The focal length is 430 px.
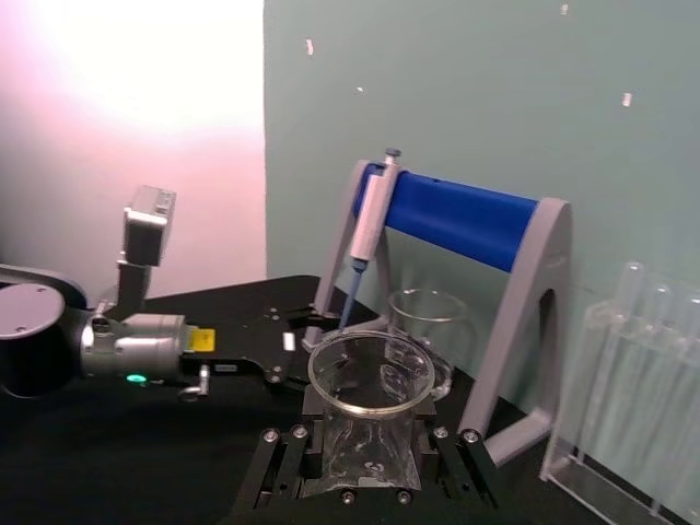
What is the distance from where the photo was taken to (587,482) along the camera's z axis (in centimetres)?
41.5

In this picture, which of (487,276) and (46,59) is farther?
(46,59)

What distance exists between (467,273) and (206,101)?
718 millimetres

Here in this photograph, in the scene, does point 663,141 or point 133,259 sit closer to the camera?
point 133,259

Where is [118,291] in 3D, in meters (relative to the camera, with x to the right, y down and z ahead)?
(-0.165, 0.021, 0.309)

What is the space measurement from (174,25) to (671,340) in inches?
38.92

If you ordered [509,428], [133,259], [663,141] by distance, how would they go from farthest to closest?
[509,428], [663,141], [133,259]

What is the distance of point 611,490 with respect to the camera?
408 mm

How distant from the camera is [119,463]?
1.343ft

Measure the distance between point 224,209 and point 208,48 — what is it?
0.361 metres

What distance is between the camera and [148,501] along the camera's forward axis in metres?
0.371

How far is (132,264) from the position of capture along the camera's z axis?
11.38 inches

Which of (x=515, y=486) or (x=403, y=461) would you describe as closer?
(x=403, y=461)

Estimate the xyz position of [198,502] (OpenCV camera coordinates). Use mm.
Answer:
(-130, 210, 374)

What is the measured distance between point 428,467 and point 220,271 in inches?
41.00

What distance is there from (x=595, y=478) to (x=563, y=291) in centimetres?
19.1

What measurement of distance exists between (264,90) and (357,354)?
3.162 ft

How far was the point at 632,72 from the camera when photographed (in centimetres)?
37.4

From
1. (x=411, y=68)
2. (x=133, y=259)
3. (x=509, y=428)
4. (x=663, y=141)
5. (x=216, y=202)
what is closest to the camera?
(x=133, y=259)

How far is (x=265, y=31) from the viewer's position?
0.959 metres

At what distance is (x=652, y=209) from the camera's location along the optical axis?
14.89 inches

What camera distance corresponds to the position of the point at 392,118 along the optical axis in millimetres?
651

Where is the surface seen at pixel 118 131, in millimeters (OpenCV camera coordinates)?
(-484, -278, 905)
